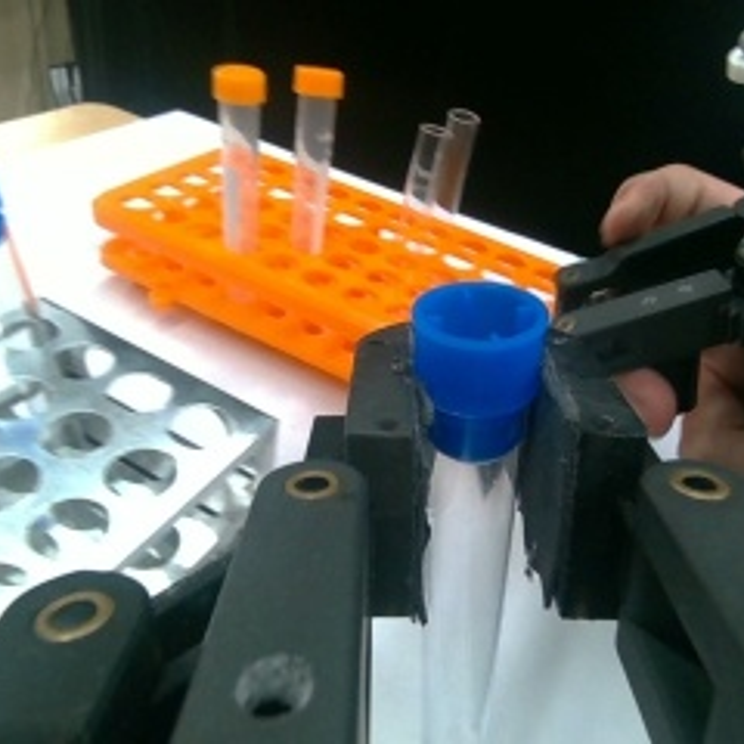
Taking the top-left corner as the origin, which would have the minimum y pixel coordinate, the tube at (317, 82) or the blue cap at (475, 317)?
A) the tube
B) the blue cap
A)
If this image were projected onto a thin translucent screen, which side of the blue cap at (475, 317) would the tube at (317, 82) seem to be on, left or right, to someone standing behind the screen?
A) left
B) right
B)
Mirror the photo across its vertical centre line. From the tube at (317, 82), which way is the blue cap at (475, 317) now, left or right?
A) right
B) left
B)
